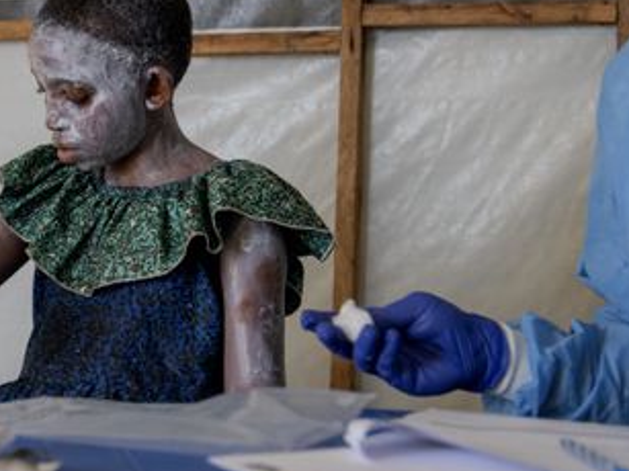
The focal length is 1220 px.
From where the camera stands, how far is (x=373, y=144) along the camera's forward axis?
3.52 m

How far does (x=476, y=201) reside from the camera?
3.46 metres

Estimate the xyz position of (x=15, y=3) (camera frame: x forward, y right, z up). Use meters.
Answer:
(3.67, -0.92, 0.72)

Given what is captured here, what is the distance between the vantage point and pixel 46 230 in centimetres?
215

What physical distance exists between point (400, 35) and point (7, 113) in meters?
1.22

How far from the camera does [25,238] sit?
215cm

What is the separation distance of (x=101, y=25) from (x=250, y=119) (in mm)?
1547

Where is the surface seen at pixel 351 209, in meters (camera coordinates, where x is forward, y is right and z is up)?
(3.46, 0.10, 0.07)

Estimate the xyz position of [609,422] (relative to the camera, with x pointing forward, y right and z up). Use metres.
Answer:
(1.63, 0.36, -0.23)

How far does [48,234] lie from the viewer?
2.15 meters

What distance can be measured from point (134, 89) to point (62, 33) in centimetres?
15

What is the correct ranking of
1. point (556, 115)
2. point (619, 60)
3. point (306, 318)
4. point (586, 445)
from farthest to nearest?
point (556, 115)
point (619, 60)
point (306, 318)
point (586, 445)

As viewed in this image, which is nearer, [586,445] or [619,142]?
[586,445]

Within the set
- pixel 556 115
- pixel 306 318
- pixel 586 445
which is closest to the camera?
pixel 586 445

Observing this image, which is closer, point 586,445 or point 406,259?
point 586,445

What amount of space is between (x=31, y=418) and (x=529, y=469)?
561 mm

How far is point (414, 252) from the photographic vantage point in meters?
3.50

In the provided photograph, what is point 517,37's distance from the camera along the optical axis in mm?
3413

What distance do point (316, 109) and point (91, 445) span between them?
2.37m

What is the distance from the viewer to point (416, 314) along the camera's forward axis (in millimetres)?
1614

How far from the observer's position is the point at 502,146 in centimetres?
343

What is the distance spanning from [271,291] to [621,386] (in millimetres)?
606
